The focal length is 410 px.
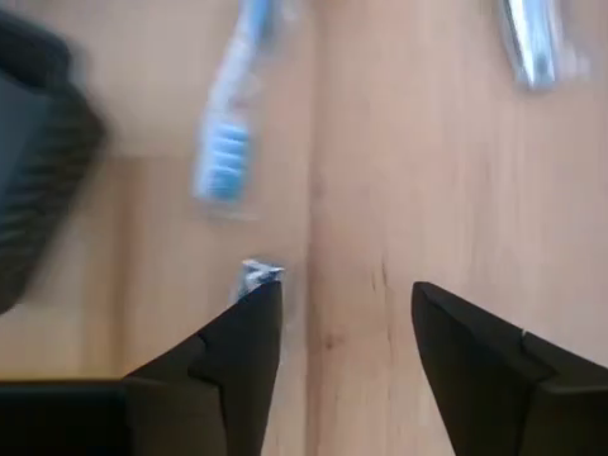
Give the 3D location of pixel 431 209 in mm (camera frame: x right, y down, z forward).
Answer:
(51, -7, 164)

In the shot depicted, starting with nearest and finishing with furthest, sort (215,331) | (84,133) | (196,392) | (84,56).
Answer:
1. (196,392)
2. (215,331)
3. (84,133)
4. (84,56)

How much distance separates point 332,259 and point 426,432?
0.08m

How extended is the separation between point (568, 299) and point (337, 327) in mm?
93

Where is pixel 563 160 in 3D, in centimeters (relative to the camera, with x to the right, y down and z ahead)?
(10.5, -2.8, 16.3)

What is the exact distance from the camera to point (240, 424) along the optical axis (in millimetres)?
69

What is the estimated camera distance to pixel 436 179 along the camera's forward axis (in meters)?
0.16

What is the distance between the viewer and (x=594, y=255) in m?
0.16

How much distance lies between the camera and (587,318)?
15.9 cm

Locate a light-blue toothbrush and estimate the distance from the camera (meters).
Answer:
(229, 150), 0.163 meters

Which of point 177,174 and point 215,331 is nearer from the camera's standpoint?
point 215,331

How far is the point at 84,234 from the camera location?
167mm

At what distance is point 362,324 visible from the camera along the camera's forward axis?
0.16 meters

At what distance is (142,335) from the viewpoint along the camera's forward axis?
16.4cm

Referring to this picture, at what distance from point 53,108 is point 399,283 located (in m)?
0.13

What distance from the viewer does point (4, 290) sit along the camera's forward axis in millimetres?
143

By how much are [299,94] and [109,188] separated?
8.6 centimetres

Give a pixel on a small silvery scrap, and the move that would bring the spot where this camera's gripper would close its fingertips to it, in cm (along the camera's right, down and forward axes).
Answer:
[259,269], offset (-3.0, -0.4, 5.5)

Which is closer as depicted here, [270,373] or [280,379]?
[270,373]
